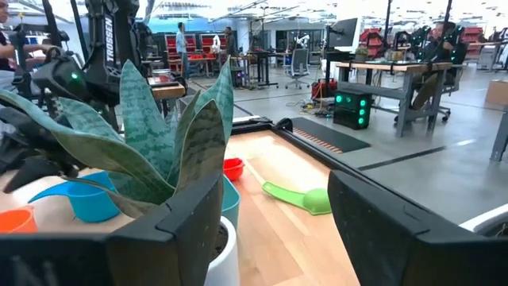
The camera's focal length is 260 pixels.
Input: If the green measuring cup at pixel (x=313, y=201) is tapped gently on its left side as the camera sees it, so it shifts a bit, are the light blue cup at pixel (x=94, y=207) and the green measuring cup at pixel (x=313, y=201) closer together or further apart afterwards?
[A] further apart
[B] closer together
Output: [A]
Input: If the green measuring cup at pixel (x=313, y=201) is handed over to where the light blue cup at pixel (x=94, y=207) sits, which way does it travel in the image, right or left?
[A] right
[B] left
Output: [B]
